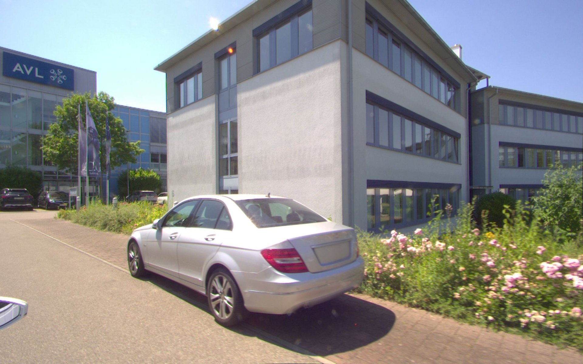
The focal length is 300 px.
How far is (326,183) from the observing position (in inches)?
404

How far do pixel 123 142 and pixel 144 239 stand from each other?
26558 millimetres

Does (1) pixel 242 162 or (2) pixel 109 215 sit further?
(1) pixel 242 162

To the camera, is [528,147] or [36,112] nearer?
[528,147]

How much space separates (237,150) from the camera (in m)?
15.5

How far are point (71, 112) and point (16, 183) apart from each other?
7.80m

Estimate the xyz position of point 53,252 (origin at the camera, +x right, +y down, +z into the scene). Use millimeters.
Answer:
(-5718, 1510, 7166)

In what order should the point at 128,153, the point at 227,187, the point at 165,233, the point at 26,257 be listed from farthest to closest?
1. the point at 128,153
2. the point at 227,187
3. the point at 26,257
4. the point at 165,233

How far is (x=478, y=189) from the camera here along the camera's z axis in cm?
2292

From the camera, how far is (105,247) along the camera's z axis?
308 inches

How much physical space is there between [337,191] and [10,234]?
36.6 feet

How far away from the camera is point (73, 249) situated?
7.54 m

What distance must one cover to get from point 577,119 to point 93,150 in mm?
38958

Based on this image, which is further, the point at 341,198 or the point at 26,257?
the point at 341,198

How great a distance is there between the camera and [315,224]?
377 centimetres

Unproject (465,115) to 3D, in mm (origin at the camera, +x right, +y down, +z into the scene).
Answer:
(11809, -4733, 20339)

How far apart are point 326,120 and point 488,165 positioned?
18.3 meters

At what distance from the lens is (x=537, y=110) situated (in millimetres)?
25115

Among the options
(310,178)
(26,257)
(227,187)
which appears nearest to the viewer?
(26,257)

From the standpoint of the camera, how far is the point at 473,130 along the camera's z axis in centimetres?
2329

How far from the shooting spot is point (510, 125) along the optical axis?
933 inches

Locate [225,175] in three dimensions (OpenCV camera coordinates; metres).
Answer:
(-3.38, -0.60, 15.28)

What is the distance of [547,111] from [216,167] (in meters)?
28.3
